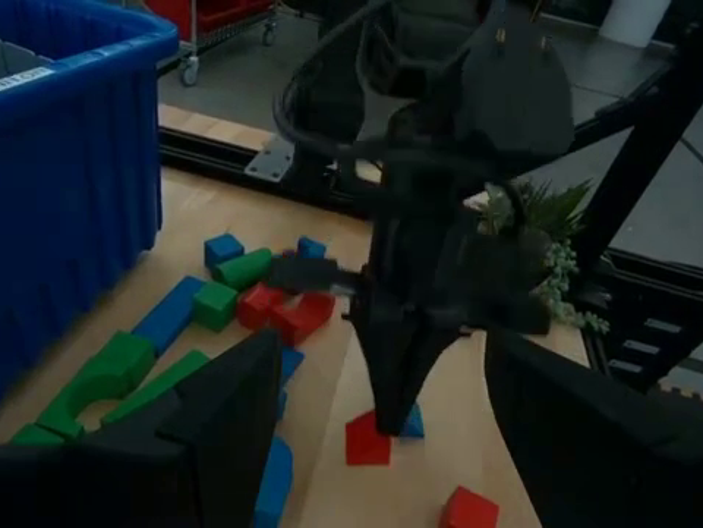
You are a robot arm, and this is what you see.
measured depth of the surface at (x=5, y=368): 31.0 centimetres
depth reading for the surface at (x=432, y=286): 26.9 centimetres
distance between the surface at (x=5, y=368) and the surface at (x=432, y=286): 28.6 centimetres
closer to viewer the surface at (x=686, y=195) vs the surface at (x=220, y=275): the surface at (x=220, y=275)
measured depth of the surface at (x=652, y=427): 6.3 centimetres
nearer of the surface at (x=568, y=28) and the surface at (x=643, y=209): the surface at (x=643, y=209)
